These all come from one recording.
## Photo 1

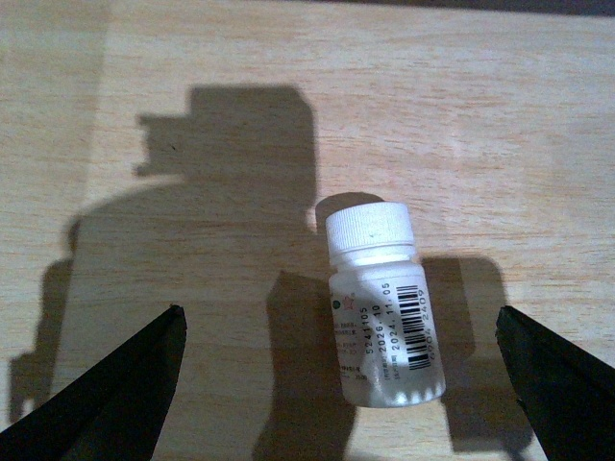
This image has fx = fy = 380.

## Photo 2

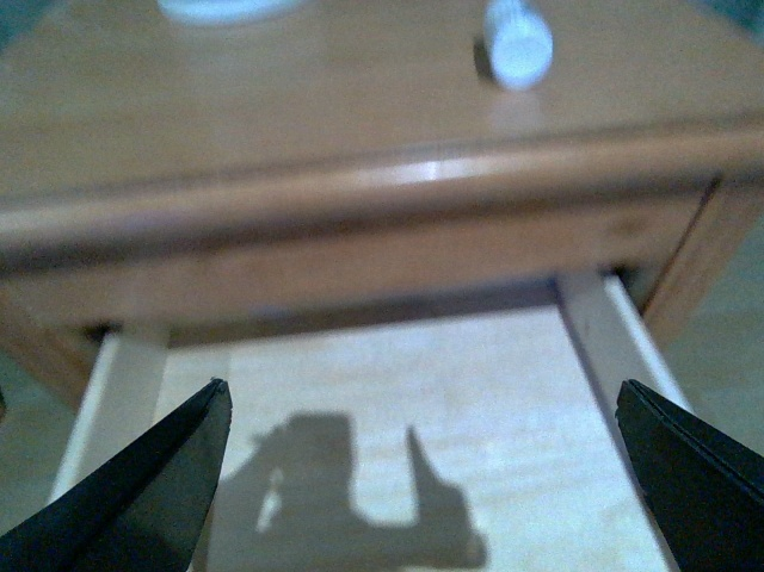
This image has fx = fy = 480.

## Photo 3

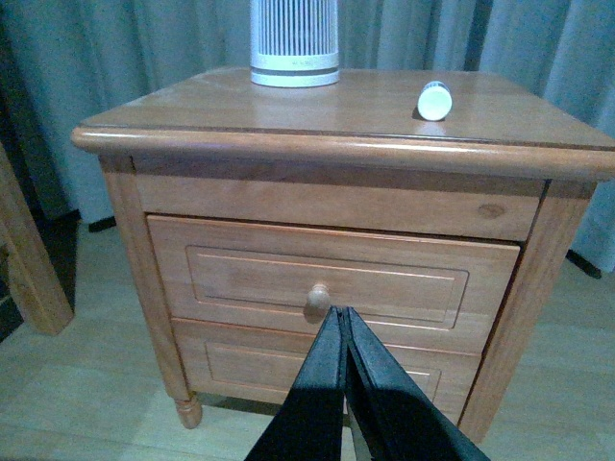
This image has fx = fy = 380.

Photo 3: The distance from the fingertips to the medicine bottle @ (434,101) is 313 millimeters.
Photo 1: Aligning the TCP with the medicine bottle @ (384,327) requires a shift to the right.
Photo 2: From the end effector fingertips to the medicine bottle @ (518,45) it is 180 millimeters.
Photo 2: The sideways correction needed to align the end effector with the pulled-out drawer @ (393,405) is 1 millimeter to the left.
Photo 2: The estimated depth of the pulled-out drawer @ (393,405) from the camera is 328 millimeters.
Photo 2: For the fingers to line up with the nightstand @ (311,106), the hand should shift 41 millimeters to the left.
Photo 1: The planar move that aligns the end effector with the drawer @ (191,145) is 51 millimeters to the left and 27 millimeters up.
